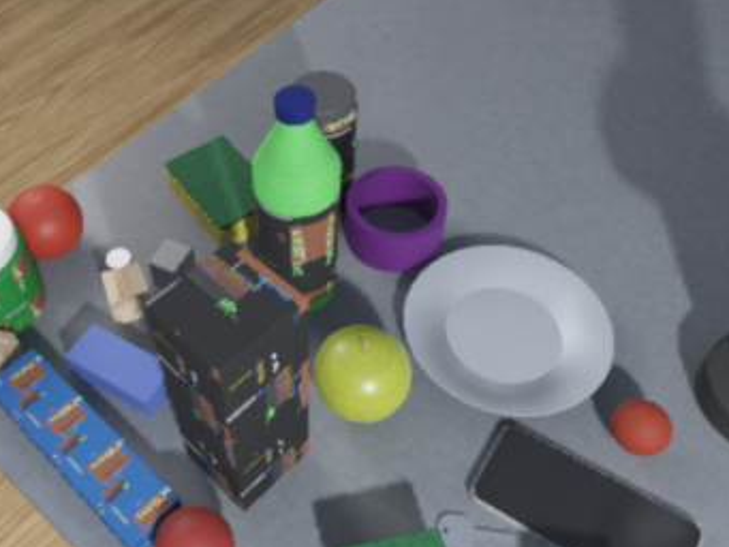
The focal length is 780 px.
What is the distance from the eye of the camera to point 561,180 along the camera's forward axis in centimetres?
82.1

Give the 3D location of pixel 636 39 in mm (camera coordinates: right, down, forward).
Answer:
(314, -277, 967)

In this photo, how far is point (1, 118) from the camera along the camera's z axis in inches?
78.50

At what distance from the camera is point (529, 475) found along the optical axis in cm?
61.9

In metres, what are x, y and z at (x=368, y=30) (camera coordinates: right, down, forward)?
(0.003, -0.298, 0.962)

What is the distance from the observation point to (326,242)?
64.3 cm

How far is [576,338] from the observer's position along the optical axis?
0.70m

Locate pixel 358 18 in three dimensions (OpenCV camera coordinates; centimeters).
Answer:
(-1.0, -31.9, 97.7)

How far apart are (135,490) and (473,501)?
251 mm

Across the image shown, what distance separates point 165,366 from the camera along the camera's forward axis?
1.637 feet

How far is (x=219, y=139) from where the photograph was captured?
0.78 meters

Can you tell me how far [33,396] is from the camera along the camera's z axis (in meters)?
0.60

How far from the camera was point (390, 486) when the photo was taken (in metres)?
0.61
